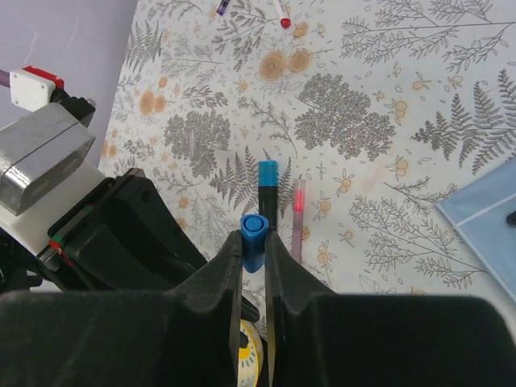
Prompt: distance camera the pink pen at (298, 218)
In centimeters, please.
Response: About 37.9 centimeters.

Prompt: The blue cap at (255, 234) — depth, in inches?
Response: About 5.3 inches.

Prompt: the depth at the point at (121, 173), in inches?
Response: About 24.8 inches.

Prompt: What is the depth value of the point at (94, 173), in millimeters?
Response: About 188 millimeters.

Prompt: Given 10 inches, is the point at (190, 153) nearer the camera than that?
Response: No.

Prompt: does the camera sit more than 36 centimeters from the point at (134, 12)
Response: Yes.

